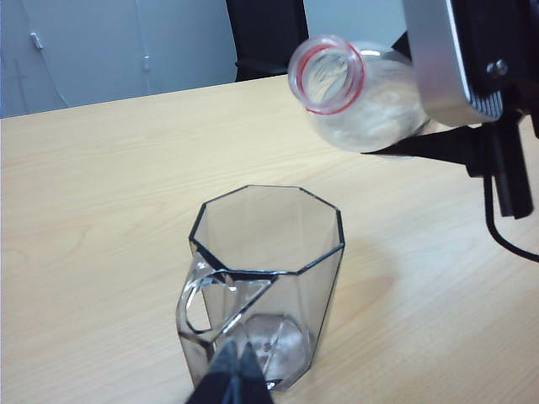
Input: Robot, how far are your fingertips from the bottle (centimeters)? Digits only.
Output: 12.8
